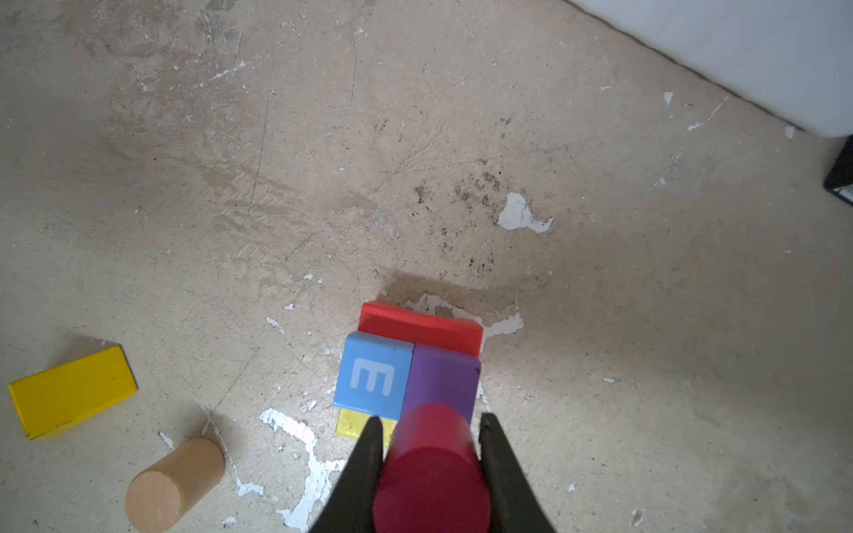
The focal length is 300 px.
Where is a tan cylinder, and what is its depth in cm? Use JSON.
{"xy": [176, 482], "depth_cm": 14.6}
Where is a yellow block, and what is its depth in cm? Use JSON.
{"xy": [351, 419], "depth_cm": 14.4}
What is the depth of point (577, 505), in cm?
16.7
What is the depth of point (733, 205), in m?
0.173
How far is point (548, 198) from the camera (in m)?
0.177
